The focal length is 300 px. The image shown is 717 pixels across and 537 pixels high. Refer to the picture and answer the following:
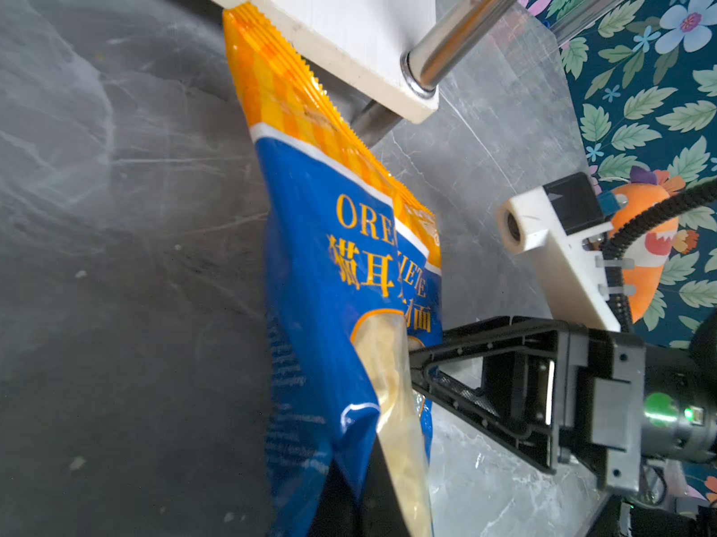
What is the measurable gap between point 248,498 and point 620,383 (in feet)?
0.605

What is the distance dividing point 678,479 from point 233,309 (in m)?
0.785

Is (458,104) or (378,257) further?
(458,104)

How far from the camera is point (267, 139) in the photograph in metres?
0.100

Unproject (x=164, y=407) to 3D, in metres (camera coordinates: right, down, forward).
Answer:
(-0.091, 0.062, 0.141)

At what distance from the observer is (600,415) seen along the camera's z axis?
0.423 ft

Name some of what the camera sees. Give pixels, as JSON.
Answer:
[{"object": "film", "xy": [343, 279]}]

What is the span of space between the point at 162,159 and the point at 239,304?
8.3 cm

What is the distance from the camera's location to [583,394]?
13.6 centimetres

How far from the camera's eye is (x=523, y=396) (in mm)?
148

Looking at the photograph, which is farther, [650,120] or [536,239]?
[650,120]

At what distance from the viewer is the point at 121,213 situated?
14.7 centimetres

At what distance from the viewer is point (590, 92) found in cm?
62.5

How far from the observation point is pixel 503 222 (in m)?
0.202

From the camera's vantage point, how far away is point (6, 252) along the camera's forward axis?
0.404 feet

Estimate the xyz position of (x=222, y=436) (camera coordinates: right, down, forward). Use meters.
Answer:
(-0.069, 0.080, 0.152)

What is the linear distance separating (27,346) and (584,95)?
0.880 meters

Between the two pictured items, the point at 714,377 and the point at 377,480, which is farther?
the point at 714,377
